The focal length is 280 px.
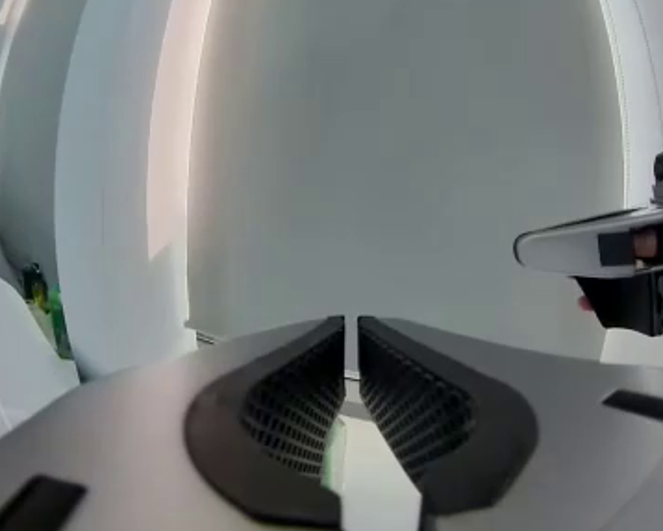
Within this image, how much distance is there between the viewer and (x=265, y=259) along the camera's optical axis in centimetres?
48.7

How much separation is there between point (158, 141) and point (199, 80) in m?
0.152

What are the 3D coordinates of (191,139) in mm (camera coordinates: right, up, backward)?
(-279, 231, -477)

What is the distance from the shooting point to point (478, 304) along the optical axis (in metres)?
0.397

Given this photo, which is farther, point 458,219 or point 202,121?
point 202,121

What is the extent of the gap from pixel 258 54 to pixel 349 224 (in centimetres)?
34.6

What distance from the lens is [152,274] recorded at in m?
0.487

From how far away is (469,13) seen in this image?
0.276 meters

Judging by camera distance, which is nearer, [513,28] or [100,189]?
[513,28]

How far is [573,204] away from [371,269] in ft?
1.044

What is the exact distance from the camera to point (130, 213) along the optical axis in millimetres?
423

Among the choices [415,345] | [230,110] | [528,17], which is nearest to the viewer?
[415,345]

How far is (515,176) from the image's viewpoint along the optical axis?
1.088 feet

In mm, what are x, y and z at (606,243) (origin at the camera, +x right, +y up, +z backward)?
(143, 1, -111)

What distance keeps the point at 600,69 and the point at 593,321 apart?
0.394 m

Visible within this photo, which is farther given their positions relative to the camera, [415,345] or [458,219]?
[458,219]

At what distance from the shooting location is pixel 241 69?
0.410m

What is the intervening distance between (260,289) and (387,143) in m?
0.332

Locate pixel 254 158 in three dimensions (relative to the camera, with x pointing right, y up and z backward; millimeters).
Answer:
(-135, 178, -445)

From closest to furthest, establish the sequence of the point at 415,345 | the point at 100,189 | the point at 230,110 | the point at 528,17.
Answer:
1. the point at 415,345
2. the point at 528,17
3. the point at 100,189
4. the point at 230,110

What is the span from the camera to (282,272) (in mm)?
483

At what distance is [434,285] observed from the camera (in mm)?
410

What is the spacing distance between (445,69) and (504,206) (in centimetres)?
22.1
